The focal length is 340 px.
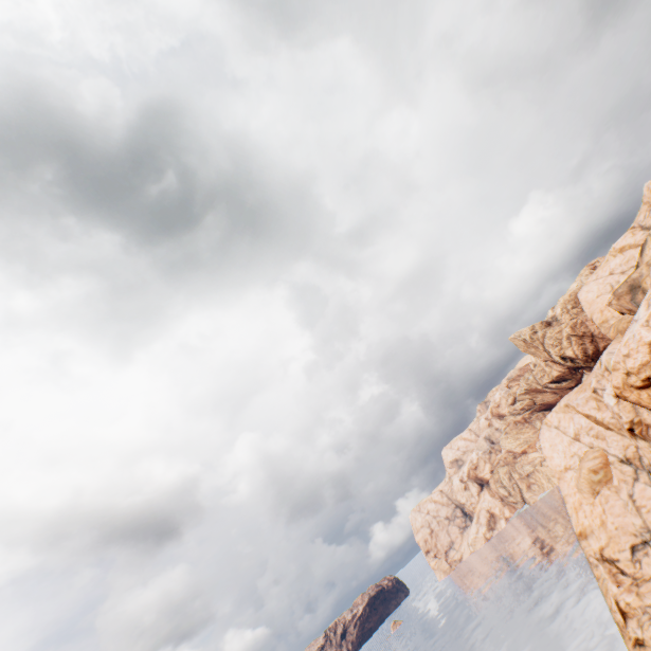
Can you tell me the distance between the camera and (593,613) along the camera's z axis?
1734 inches

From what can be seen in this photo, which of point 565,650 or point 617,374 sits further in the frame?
point 565,650

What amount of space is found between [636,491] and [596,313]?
2067cm

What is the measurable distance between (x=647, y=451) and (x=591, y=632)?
99.2 feet

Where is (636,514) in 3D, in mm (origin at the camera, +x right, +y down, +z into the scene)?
(33631, 20419, 36139)

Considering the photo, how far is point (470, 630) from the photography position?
7251 cm

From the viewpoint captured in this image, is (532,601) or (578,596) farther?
(532,601)

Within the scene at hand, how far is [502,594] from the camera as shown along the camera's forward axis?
247 feet

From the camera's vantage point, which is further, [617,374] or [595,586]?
[595,586]

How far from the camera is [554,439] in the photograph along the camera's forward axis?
4615cm

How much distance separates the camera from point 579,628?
1721 inches

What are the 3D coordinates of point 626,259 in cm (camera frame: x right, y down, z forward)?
(3933, -856, 4361)

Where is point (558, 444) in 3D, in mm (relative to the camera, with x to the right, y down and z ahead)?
(31575, 16015, 45398)

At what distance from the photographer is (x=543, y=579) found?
2551 inches

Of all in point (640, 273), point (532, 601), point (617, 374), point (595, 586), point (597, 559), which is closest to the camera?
point (617, 374)

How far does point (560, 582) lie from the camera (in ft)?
191

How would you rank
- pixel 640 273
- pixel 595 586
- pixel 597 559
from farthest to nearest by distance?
pixel 595 586, pixel 597 559, pixel 640 273

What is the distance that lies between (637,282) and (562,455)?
24408mm

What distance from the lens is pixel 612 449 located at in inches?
1506

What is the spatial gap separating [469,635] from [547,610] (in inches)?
1017

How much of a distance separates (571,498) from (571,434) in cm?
799

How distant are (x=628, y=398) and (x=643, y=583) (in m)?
24.3

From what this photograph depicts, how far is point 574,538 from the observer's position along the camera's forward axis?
69693 mm
